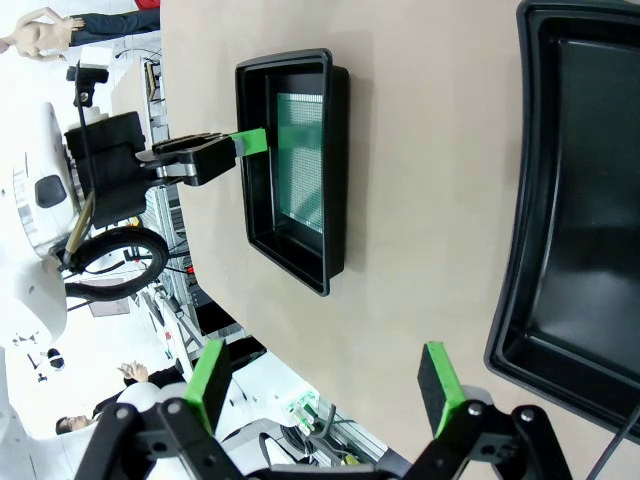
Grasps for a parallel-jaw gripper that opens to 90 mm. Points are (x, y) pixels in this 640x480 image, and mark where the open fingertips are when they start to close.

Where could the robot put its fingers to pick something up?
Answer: [[205, 137], [216, 210]]

